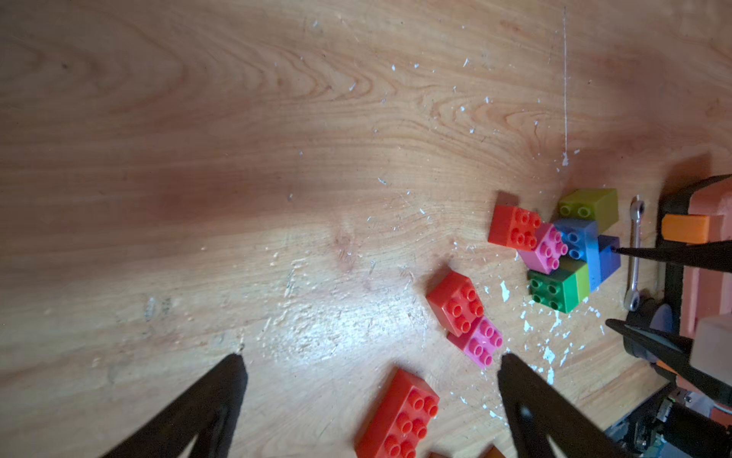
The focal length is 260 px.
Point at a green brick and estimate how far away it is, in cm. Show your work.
Location: (588, 204)
Edge pixels: (558, 211), (618, 211)
Apparent span = 618 - 558 = 60 px
Actual span ~ 6.0 cm
Depth = focal length * actual span / apparent span = 260 * 6.0 / 60 = 26.0 cm
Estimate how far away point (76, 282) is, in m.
0.11
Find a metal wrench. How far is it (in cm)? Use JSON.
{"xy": [631, 302], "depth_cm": 33.5}
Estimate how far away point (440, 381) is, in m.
0.21
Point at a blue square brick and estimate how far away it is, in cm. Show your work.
Location: (578, 231)
Edge pixels: (573, 219), (601, 278)
Apparent span = sqrt((601 - 573)**2 + (278 - 219)**2) = 65 px
Actual span ~ 6.5 cm
Depth = focal length * actual span / apparent span = 260 * 6.5 / 65 = 26.0 cm
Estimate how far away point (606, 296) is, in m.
0.32
